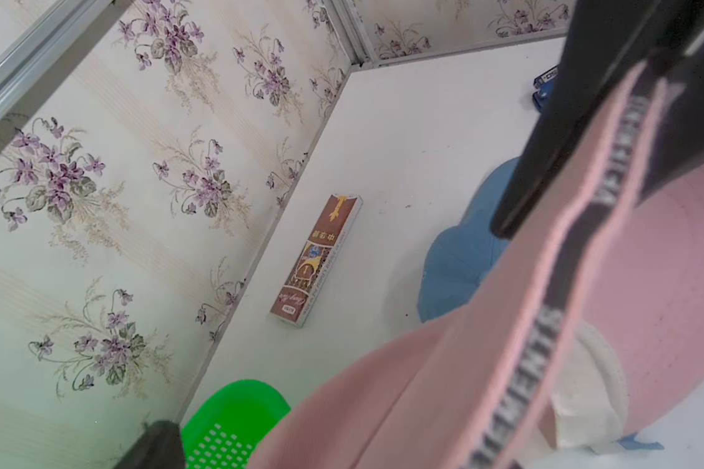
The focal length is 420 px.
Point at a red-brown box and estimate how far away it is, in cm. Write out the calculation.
Position in the image: (319, 261)
Edge pixels: (284, 320), (348, 196)
Size in the image = sqrt((348 - 284)**2 + (320 - 196)**2) = 140 px
Physical size ~ 18.6 cm
Distance = focal length * physical size / size in the image = 420 * 18.6 / 140 = 55.8 cm
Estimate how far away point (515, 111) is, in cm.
57.7
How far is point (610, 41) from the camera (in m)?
0.076
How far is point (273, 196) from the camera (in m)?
0.719
